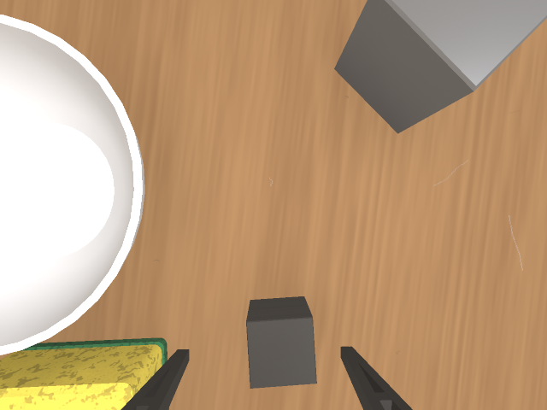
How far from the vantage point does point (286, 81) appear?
0.463 feet

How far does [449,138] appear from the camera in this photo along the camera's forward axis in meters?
0.143

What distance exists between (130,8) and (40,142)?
0.079 meters

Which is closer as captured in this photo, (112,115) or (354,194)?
(112,115)

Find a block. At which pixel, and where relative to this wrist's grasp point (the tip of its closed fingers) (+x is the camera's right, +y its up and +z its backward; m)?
(280, 342), offset (0.006, 0.006, 0.003)

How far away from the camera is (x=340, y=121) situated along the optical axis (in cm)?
14.2

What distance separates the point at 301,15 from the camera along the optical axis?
14.2cm

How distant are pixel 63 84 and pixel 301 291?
0.142m

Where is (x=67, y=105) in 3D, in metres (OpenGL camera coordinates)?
(-0.094, 0.045, -0.128)

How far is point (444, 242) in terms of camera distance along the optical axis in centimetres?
14.3

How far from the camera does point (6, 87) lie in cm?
12.4

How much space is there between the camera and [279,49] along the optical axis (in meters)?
0.141

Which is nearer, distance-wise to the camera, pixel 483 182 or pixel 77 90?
pixel 77 90

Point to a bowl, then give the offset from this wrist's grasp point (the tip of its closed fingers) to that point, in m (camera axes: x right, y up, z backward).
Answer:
(60, 184), offset (-0.098, 0.071, -0.018)

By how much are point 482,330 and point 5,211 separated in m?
0.241

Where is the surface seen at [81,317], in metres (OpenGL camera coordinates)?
(-0.094, -0.055, -0.139)

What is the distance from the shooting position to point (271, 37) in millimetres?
141

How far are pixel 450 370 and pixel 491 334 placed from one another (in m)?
0.028
